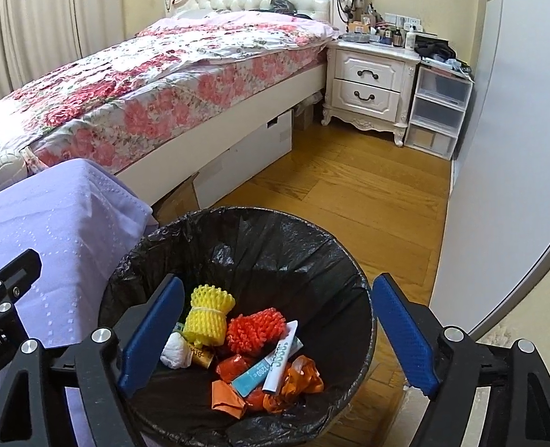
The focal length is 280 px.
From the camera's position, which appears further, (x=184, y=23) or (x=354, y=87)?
(x=184, y=23)

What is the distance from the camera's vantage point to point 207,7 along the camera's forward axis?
185.7 cm

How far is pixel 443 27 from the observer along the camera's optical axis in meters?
1.216

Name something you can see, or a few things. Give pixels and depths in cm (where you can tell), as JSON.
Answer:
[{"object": "black liner", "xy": [314, 275], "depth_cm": 29.8}, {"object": "white nightstand", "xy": [369, 88], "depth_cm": 139.8}, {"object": "red foam net", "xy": [252, 327]}, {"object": "white wad", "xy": [175, 354], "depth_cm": 29.0}, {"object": "yellow foam net", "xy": [207, 313]}, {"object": "floral quilt", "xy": [169, 83], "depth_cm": 70.0}]

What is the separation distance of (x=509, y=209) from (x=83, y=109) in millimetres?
955

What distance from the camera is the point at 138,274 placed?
0.285m

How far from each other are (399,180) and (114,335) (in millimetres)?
1430

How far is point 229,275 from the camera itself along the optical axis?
34.4cm

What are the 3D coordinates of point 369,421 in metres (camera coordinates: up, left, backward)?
(-0.534, -0.245, -0.580)

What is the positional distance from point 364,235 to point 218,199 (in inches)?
24.78

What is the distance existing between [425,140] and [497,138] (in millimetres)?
976

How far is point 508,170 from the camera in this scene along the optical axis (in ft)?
1.454

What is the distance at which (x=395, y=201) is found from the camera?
1.193 meters

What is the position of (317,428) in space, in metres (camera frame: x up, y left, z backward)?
(-0.152, -0.030, -0.165)

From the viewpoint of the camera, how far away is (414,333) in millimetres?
76

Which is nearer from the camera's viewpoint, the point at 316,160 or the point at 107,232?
the point at 107,232

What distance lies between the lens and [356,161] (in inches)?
55.86
